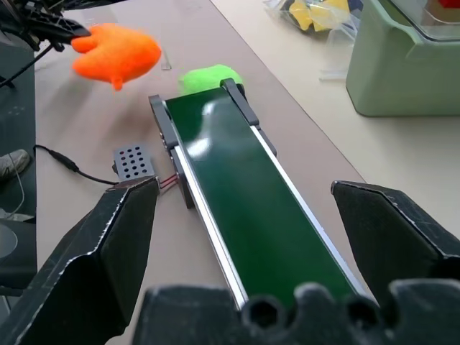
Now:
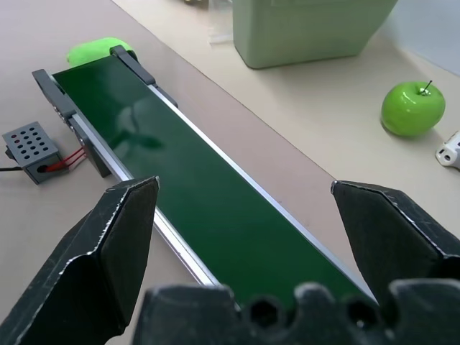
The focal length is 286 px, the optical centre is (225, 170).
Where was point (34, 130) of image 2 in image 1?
[138, 150]
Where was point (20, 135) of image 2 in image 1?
[127, 152]
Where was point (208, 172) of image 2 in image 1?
[296, 240]
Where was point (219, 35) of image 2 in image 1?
[331, 72]
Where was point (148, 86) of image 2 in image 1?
[251, 127]
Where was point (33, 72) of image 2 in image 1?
[149, 97]
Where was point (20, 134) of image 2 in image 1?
[127, 152]
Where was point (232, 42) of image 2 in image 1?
[344, 82]
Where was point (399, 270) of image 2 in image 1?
on the gripper
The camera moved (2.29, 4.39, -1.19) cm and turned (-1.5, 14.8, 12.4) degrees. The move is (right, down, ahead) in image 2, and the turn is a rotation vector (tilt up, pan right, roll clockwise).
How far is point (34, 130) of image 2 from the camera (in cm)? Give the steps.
In image 1: (138, 150)
Lens distortion: small
Without the rotation = (138, 150) rotated by (1.5, -14.8, -12.4) degrees = (45, 170)
Parallax in y = 170 - 130 = 40 px
Pixels from centre = 170 - 170 = 0 px
Depth = (focal length × move down - pixels from centre × move ahead) / parallax = (286 × 4.39 - 0 × (-1.19)) / 40 = (1255.54 - 0) / 40 = 1255.54 / 40 = 31.4 cm
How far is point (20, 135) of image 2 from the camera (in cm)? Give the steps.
In image 1: (127, 152)
Lens distortion: small
Without the rotation = (127, 152) rotated by (1.5, -14.8, -12.4) degrees = (32, 175)
Parallax in y = 175 - 135 = 40 px
Pixels from centre = 175 - 170 = 5 px
Depth = (focal length × move down - pixels from centre × move ahead) / parallax = (286 × 4.39 - 5 × (-1.19)) / 40 = (1255.54 - (-5.95)) / 40 = 1261.49 / 40 = 31.5 cm
